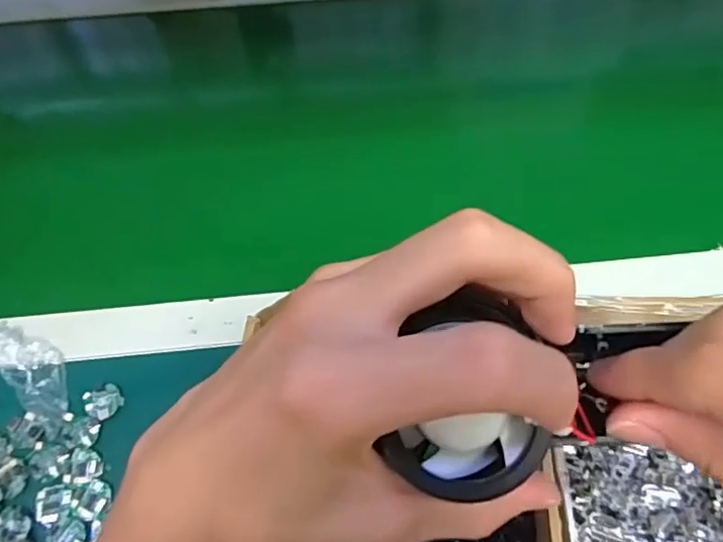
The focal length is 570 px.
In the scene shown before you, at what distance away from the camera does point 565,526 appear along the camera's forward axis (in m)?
0.323

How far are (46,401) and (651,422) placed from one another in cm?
41.1

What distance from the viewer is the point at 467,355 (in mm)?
115

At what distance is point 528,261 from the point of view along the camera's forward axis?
0.139 metres

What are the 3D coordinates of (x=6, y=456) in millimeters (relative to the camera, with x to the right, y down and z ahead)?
(-246, 127, 413)

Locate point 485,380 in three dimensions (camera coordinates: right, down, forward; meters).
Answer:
(0.024, 0.021, 0.114)

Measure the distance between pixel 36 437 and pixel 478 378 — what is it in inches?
16.00

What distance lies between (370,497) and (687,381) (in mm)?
86

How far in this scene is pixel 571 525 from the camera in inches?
12.73

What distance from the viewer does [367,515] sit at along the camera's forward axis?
167mm

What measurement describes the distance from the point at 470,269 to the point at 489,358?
1.12 inches

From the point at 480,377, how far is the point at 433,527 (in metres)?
0.082

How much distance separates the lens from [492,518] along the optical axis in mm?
181

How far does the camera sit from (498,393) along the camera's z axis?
0.115m

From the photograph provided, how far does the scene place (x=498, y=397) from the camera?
4.54 inches

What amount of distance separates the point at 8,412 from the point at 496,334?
0.433 metres

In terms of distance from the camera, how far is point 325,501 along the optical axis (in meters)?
0.160

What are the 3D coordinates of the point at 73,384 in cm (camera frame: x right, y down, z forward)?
(-21.6, 8.3, 44.1)
